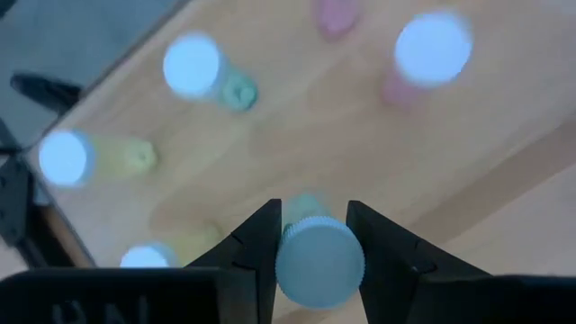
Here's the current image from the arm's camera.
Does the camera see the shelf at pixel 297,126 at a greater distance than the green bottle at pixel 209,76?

Yes

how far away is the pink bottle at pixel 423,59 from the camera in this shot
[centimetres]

10.9 centimetres

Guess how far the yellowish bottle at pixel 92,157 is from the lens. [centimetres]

14.1 centimetres

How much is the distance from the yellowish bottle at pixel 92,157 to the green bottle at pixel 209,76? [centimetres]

7.3 centimetres

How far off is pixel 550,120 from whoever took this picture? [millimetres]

157 millimetres

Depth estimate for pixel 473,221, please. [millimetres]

206 millimetres

